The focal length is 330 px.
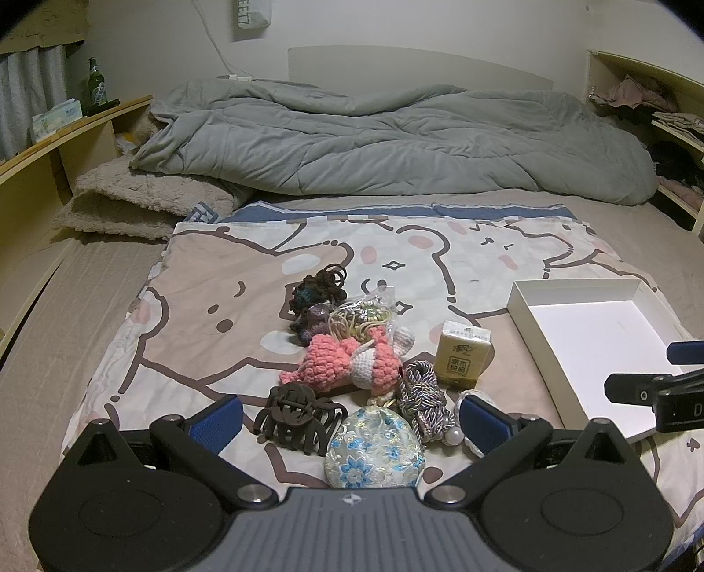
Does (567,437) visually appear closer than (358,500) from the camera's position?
No

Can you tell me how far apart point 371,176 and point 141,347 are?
2.091 feet

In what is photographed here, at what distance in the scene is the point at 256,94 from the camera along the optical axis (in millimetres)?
792

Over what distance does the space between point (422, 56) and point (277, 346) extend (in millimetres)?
1247

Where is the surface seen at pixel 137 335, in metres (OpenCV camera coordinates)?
(-0.313, 0.019, 0.407)

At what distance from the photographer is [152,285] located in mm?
467

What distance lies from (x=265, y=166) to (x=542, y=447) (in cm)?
76.4

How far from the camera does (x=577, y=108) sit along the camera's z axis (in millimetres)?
914

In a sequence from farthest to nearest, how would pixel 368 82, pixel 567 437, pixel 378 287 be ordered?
pixel 368 82 → pixel 378 287 → pixel 567 437

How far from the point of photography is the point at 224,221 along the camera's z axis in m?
0.608

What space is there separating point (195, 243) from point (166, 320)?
0.183 m

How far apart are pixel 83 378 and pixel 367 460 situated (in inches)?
16.74

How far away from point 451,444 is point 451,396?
2.71 inches

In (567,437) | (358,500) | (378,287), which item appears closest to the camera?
(358,500)

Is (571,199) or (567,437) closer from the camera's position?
(567,437)

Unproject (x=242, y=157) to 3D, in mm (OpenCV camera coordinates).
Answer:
(-248, -373, 651)

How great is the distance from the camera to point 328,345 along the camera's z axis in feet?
1.128

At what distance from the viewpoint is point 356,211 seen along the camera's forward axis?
0.662 meters

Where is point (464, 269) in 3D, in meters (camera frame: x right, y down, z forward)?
(0.192, -0.089, 0.532)

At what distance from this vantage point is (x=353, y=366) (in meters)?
0.343

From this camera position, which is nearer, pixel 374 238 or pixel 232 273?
pixel 232 273

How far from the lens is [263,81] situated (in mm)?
866

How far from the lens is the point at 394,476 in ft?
0.872
